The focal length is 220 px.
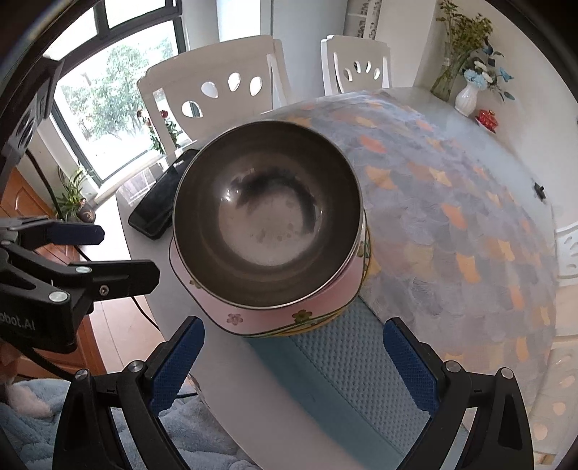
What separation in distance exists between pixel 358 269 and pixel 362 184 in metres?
0.168

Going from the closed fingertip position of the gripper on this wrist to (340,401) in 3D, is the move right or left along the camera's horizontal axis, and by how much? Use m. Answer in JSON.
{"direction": "right", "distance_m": 0.047}

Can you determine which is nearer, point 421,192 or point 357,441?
point 357,441

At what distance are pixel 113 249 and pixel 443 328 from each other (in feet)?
5.007

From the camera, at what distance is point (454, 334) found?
20.5 centimetres

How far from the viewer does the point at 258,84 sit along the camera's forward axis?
0.430 m

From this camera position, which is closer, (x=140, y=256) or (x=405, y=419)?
(x=405, y=419)

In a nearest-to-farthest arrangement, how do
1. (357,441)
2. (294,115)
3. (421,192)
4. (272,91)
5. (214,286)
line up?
1. (214,286)
2. (357,441)
3. (421,192)
4. (294,115)
5. (272,91)

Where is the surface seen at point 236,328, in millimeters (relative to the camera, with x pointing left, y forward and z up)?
(43, 168, -57)

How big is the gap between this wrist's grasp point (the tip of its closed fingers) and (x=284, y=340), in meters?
0.090

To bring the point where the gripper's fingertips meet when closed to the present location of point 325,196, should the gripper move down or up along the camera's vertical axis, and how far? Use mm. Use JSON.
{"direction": "up", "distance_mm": 76}

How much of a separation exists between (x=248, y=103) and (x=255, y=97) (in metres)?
0.025

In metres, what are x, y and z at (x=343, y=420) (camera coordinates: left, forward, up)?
(-0.051, 0.172, -0.160)

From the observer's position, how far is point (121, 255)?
3.422 feet

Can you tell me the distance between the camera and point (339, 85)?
1.746 ft

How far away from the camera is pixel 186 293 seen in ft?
0.751

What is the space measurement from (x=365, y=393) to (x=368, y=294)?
106 mm

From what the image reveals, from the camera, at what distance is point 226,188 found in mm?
151

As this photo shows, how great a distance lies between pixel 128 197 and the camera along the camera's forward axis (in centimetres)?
29.3

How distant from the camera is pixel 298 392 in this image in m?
0.186

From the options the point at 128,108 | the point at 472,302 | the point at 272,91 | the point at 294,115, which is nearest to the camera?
the point at 472,302

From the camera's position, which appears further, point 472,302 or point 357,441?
point 472,302

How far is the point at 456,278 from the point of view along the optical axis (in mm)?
238

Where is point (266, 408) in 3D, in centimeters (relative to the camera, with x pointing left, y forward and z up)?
(2.4, 18.0, -14.7)

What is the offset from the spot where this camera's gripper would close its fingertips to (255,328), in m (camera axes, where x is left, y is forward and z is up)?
(0.029, 0.039, -0.020)

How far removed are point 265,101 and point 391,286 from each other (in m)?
0.521

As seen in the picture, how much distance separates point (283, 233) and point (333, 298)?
6.7cm
